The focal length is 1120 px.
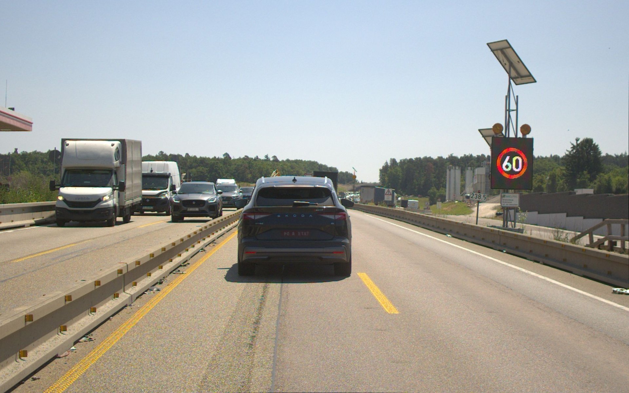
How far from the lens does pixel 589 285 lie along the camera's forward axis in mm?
17646

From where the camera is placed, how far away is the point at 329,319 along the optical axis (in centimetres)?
1235

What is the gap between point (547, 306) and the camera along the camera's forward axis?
13861 mm

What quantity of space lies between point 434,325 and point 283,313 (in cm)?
194

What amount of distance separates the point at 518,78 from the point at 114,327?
26.7m

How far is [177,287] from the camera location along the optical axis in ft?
52.7

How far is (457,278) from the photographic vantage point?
1783 centimetres

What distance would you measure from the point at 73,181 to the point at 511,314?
95.7 feet

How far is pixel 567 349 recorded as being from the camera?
33.8 ft

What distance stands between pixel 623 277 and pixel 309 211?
5290 millimetres

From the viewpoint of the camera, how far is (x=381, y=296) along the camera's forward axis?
48.5ft

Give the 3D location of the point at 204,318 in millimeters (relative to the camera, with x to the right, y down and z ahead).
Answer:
(-1192, 1373, 12356)

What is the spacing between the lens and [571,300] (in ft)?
49.0

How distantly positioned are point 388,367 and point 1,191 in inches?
1105

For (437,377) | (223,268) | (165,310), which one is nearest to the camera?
(437,377)

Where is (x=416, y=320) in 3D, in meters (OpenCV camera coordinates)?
(1.13, 1.39, 12.22)

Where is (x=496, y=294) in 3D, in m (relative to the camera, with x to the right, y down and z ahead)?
(2.51, 1.38, 15.33)

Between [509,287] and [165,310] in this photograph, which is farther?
[509,287]

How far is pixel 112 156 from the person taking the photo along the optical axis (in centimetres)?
4031

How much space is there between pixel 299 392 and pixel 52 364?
228cm

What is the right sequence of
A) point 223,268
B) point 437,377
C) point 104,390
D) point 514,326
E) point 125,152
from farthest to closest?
point 125,152 > point 223,268 > point 514,326 > point 437,377 > point 104,390

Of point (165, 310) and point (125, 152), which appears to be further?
point (125, 152)

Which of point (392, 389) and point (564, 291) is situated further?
point (564, 291)
